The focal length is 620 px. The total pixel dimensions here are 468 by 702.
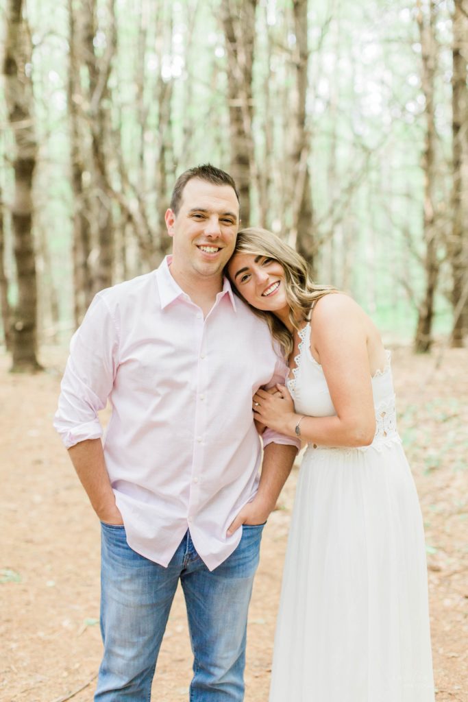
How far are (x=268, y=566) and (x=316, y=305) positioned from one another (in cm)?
306

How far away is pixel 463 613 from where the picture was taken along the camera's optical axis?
159 inches

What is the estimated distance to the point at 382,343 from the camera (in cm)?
247

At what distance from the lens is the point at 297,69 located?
16.0 feet

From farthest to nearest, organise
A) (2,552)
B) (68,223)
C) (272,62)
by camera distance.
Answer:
(68,223) > (272,62) > (2,552)

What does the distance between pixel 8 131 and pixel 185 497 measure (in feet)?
31.1

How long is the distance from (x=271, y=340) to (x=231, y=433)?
1.38ft

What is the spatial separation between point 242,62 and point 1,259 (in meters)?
11.2

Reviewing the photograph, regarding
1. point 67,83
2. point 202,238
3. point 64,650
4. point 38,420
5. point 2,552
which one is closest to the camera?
point 202,238

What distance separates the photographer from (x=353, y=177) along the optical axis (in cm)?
587

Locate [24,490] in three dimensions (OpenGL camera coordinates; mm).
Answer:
(-2125, -1413, -6289)

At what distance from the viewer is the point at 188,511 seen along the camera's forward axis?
2.23 meters

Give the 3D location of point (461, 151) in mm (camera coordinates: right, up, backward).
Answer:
(4068, 3571, -11094)

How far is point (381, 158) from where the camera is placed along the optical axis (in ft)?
22.3

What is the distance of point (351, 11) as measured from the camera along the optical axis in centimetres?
1241

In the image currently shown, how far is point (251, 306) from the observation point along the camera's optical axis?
252 cm

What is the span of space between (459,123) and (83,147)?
7882mm

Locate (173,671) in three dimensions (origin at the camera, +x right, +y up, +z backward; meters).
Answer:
(-0.34, -1.83, -3.55)

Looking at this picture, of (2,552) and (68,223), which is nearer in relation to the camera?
(2,552)

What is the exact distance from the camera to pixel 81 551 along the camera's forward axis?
198 inches

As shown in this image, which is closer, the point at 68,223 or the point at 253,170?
the point at 253,170

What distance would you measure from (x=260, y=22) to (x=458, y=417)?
5272mm
